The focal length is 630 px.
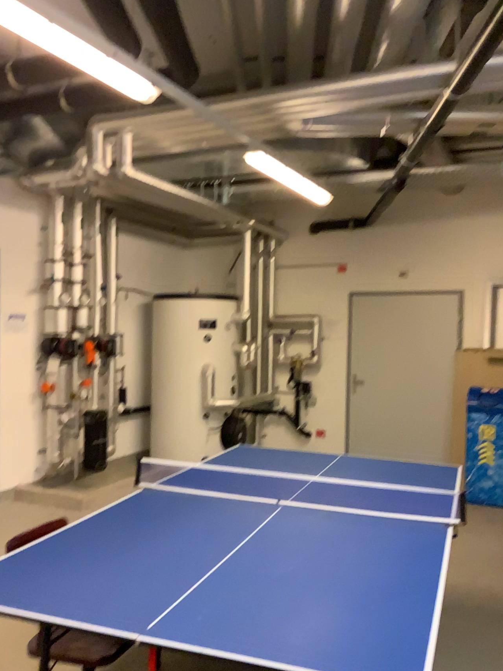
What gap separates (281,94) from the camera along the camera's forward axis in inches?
156

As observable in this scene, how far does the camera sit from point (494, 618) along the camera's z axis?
350 centimetres

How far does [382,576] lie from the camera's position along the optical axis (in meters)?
2.13

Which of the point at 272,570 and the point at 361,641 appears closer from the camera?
the point at 361,641

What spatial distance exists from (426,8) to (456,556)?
139 inches

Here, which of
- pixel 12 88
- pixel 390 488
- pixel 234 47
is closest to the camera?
pixel 390 488

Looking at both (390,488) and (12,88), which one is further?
(12,88)

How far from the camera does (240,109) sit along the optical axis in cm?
395

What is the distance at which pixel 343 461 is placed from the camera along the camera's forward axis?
9.98 ft

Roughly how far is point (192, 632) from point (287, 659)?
283mm

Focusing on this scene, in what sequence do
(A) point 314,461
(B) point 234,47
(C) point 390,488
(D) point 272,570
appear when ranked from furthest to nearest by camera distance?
(B) point 234,47
(A) point 314,461
(C) point 390,488
(D) point 272,570

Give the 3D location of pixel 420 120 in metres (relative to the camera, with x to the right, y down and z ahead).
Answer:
(1.10, -1.40, 4.16)

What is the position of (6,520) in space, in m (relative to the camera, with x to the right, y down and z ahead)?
(-1.89, 1.43, 4.87)

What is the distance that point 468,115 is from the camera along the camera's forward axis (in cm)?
420

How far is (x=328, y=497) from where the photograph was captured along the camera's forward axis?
9.57 ft

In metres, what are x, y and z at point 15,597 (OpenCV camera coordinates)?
(-0.72, 0.80, 1.93)

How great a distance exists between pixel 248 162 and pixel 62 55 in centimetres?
198

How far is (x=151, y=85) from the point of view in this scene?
321 cm

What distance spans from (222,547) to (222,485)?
0.66 metres

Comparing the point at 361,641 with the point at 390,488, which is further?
the point at 390,488

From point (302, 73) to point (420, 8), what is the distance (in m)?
0.81

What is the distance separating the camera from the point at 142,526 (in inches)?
104

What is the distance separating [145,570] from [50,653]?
77 centimetres
